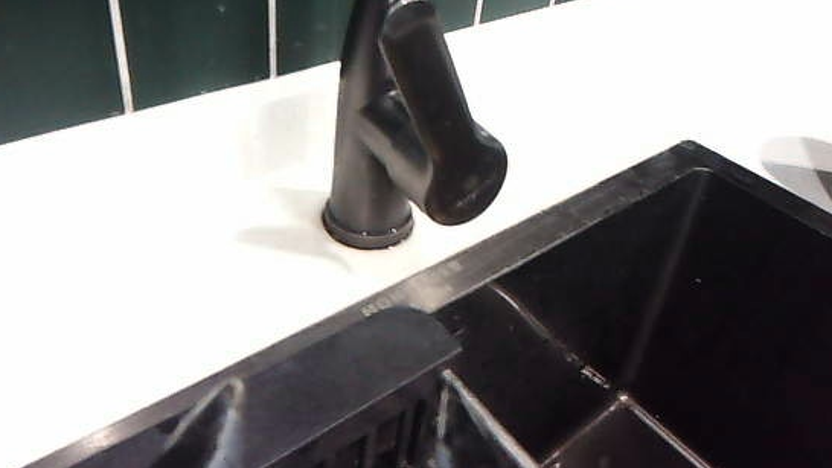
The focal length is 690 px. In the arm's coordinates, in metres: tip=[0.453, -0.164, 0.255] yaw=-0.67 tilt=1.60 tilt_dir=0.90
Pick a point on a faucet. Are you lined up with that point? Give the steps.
Faucet: pixel (393, 70)
Spot straight below the gripper: below the picture
Gap right in the picture ≈ 0.003 m
Gap up in the picture ≈ 0.154 m
Picture right, in the arm's axes = (cos(yaw), sin(yaw)) = (cos(-0.67), sin(-0.67)) = (0.784, -0.621)
Picture up, in the arm's axes = (-sin(yaw), cos(yaw)) = (0.621, 0.784)
Move = gap right * picture right + gap up * picture up = 0.003 * (0.784, -0.621) + 0.154 * (0.621, 0.784) = (0.098, 0.119) m
Target = tip + move = (0.453, -0.164) + (0.098, 0.119) = (0.551, -0.045) m
Length of the move = sqrt(0.098^2 + 0.119^2) = 0.154 m
Lined up (within 0.02 m)? 0.154 >= 0.02, so no
